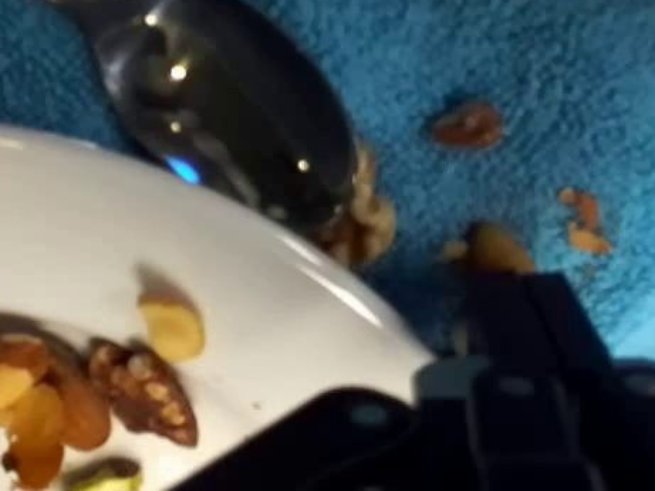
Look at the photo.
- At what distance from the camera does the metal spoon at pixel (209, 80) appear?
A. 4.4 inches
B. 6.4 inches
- B
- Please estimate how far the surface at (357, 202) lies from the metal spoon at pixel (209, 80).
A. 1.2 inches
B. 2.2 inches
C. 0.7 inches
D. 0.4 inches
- A
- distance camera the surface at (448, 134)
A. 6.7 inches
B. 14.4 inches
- A
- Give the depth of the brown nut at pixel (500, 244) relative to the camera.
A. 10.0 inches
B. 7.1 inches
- B
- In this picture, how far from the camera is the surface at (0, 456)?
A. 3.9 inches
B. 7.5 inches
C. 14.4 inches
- B
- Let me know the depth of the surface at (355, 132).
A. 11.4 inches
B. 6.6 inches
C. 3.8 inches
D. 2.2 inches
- B
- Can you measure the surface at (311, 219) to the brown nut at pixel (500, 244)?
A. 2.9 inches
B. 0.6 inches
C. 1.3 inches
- C
